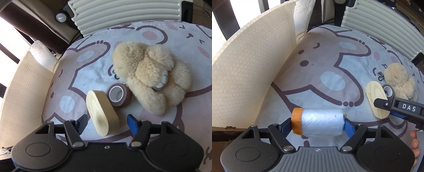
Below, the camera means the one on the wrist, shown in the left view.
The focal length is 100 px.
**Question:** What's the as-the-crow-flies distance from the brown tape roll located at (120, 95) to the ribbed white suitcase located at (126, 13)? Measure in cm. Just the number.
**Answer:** 29.4

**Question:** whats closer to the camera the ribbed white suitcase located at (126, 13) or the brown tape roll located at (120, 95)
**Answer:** brown tape roll

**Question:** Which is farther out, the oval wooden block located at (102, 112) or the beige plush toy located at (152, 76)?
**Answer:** oval wooden block

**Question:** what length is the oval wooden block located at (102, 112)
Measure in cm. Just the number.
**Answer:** 8.2

